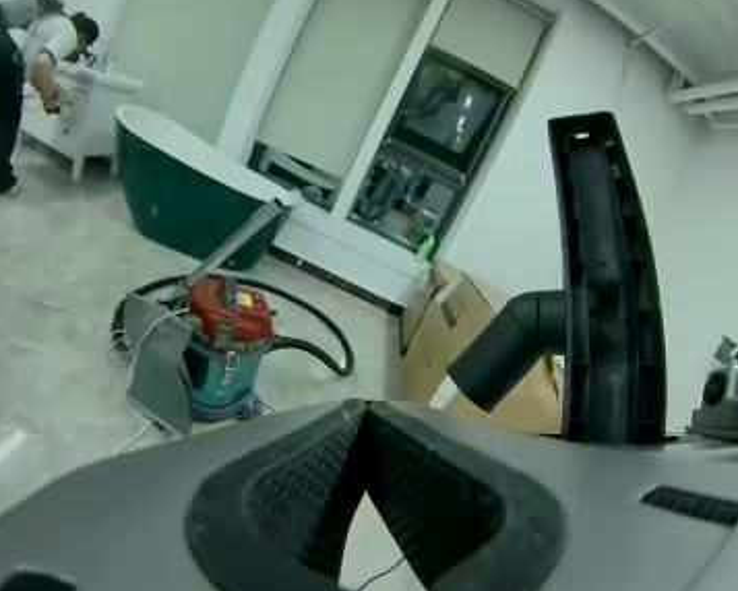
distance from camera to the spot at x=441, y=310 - 145cm
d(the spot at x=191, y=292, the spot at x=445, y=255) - 168cm
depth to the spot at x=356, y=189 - 201cm
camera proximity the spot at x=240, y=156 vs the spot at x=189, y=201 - the spot at x=189, y=201
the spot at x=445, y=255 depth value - 211cm
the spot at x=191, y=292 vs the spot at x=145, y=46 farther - the spot at x=145, y=46
